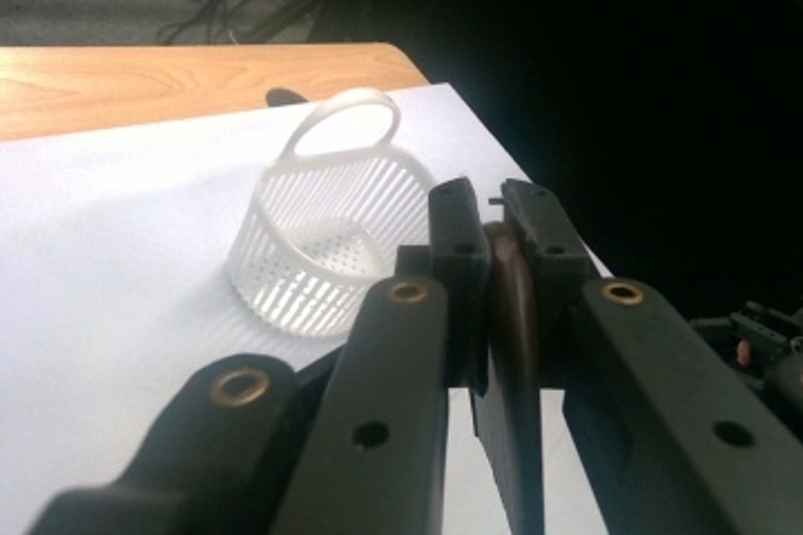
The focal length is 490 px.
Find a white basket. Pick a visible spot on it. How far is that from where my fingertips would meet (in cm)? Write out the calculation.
Where the fingertips would meet: pixel (476, 246), depth ≈ 10.8 cm
White basket: pixel (337, 208), depth ≈ 38.0 cm
Forward = object depth - fingertip depth = 38.0 - 10.8 = 27.2 cm
Right of the fingertips ≈ -9.7 cm
Down from the fingertips ≈ -4.2 cm
Total distance = √(forward² + right² + down²) = √(27.2² + (-9.7)² + (-4.2)²) = 29.2 cm
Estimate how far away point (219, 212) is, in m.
0.347
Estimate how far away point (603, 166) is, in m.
1.165
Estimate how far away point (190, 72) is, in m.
0.432
